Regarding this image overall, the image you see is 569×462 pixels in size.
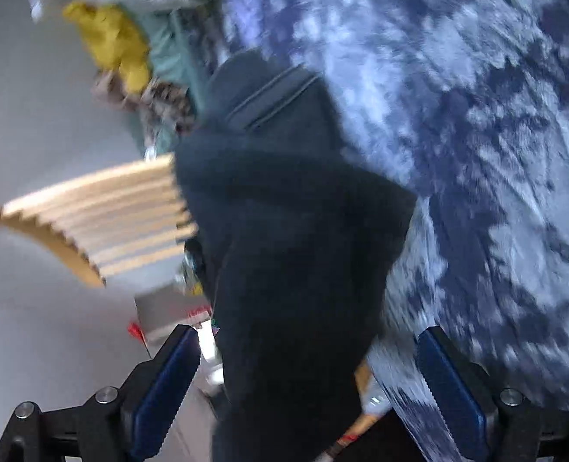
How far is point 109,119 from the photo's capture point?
1.445m

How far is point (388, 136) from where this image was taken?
105 millimetres

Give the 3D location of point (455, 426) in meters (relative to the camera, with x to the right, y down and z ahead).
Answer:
(0.039, 0.046, 0.057)

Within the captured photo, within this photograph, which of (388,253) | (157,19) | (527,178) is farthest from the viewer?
(157,19)

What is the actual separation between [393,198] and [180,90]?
3.115 feet

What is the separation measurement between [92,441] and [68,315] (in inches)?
124.83

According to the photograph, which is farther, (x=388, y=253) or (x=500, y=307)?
(x=388, y=253)

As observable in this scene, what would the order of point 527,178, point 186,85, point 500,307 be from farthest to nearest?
point 186,85 > point 500,307 > point 527,178

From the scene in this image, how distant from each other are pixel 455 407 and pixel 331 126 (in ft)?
0.394

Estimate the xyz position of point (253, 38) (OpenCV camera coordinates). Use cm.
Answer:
(-2.4, -13.2, 19.2)

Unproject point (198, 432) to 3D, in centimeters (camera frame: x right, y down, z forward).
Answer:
(-118.9, 263.6, 355.3)

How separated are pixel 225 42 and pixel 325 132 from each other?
0.661ft

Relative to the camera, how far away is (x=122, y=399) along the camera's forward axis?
0.186 ft

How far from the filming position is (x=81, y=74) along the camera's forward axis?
114.9 cm

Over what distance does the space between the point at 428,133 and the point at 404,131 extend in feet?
0.039

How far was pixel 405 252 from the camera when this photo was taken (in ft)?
0.413

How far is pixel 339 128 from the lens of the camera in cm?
13.6

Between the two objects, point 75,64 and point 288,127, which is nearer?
point 288,127

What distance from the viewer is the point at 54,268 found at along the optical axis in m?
2.126

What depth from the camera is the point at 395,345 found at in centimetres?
17.0

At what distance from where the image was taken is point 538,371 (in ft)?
0.234

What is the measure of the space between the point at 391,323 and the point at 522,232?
4.36 inches

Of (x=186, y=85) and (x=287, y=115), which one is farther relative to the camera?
(x=186, y=85)
